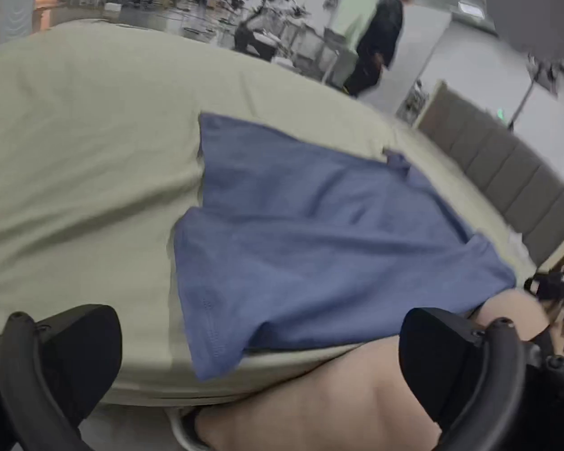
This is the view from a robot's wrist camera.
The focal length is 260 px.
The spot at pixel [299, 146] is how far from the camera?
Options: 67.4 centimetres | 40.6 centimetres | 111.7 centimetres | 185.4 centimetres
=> 40.6 centimetres
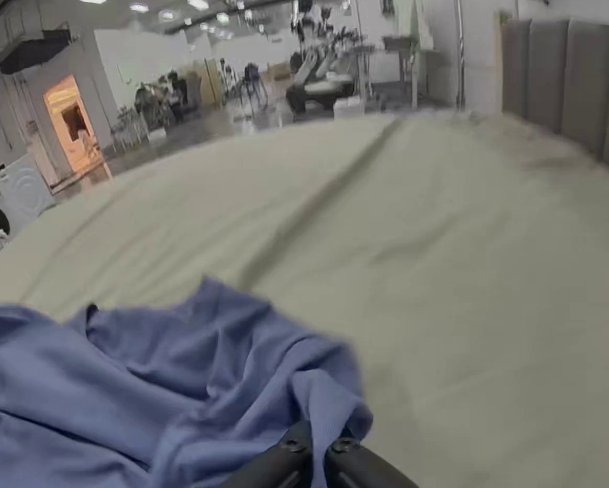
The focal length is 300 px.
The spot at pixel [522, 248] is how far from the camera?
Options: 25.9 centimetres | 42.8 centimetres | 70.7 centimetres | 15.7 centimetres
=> 25.9 centimetres
